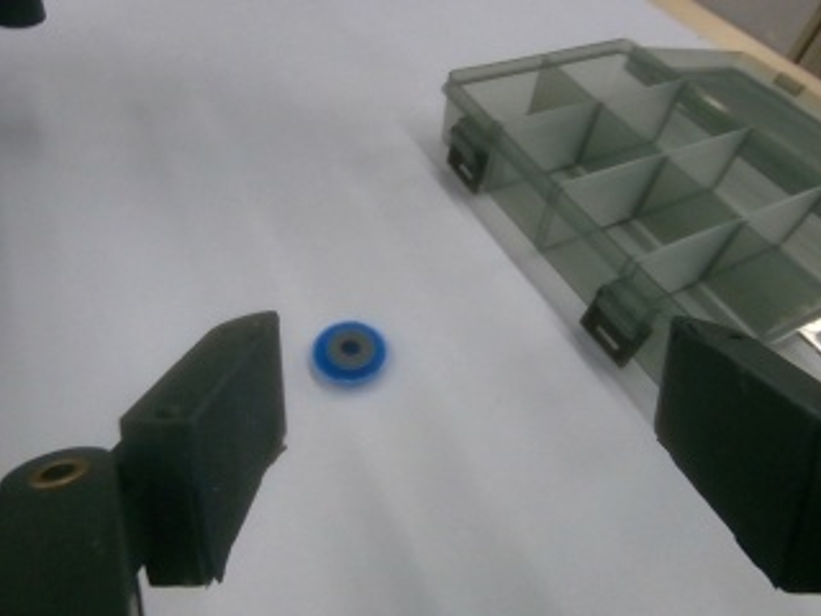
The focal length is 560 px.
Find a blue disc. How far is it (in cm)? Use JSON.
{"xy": [350, 347], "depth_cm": 22.2}
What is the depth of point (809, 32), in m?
1.403
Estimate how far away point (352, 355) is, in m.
0.219
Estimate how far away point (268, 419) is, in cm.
9.1
